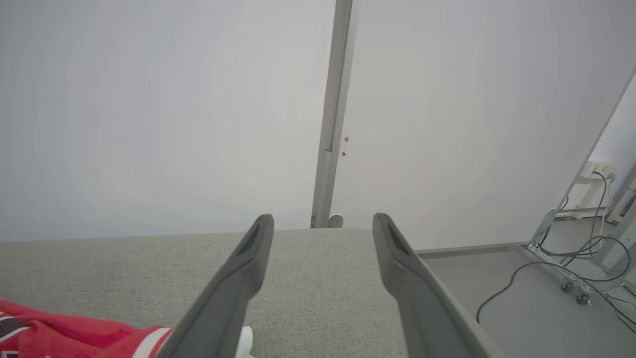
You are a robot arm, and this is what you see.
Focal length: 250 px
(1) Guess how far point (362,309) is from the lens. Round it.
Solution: 11 in.
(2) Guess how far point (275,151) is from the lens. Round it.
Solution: 20 in.
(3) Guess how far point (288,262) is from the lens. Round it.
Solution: 14 in.
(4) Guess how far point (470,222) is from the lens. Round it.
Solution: 34 in.
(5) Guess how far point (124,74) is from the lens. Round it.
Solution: 16 in.
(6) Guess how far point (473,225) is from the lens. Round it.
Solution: 35 in.
